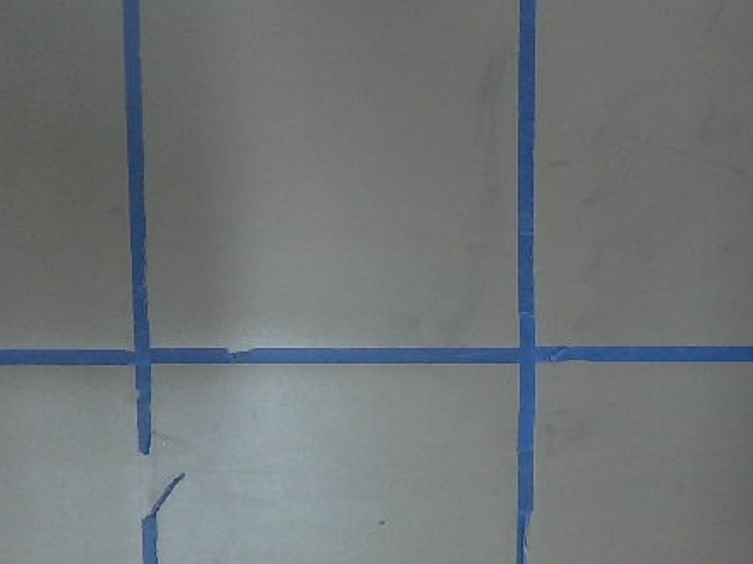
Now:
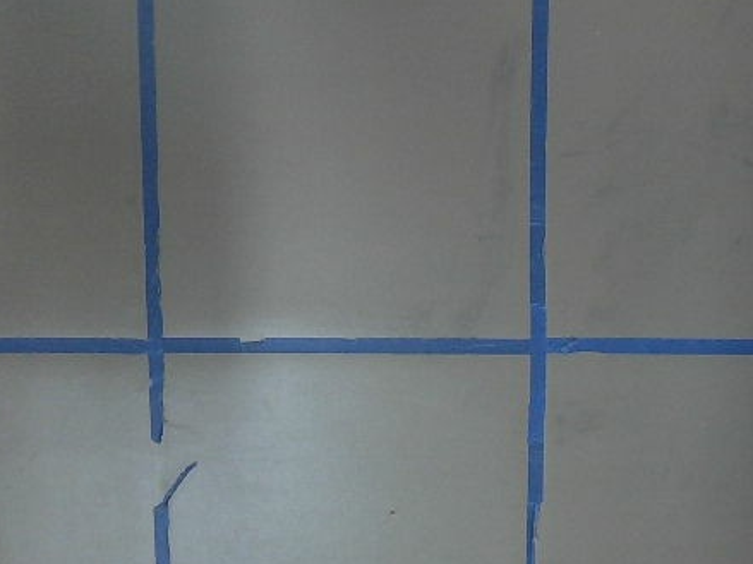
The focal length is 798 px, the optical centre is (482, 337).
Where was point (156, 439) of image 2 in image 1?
[144, 451]
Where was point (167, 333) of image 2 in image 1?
[154, 344]
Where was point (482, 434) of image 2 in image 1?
[472, 443]
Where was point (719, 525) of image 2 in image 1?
[710, 533]
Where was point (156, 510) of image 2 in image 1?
[144, 522]
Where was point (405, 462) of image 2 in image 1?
[395, 472]
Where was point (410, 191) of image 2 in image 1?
[398, 200]
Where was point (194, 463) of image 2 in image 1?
[182, 475]
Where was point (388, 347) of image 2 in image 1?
[377, 356]
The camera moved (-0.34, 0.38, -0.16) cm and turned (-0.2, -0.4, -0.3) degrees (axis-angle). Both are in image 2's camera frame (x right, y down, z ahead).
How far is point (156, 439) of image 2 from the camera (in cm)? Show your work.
In image 1: (144, 451)
Lens distortion: small
With the camera's turn undone = (144, 451) rotated by (0.2, 0.4, 0.3) degrees = (150, 446)
Disparity in y = 446 - 439 = 7 px, too small to triangulate
Depth ~ 52.2 cm
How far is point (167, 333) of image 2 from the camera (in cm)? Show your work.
In image 1: (154, 344)
Lens distortion: small
With the camera's turn undone = (154, 344) rotated by (0.2, 0.4, 0.3) degrees = (160, 340)
Disparity in x = 160 - 167 = -7 px, too small to triangulate
Depth ~ 51.5 cm
